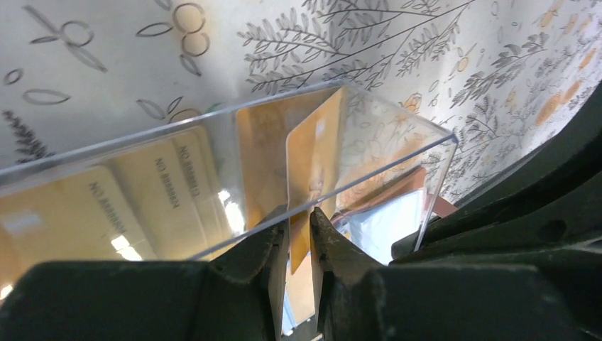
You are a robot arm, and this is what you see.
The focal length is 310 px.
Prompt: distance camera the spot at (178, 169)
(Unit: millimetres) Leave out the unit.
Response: 120

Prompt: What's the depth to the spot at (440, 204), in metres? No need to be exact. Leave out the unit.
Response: 0.26

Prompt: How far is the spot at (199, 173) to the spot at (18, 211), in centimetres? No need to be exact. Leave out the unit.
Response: 6

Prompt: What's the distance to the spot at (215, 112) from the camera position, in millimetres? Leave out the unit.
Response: 119

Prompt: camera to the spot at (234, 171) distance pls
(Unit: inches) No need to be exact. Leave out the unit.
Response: 5

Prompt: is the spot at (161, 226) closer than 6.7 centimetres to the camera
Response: No.

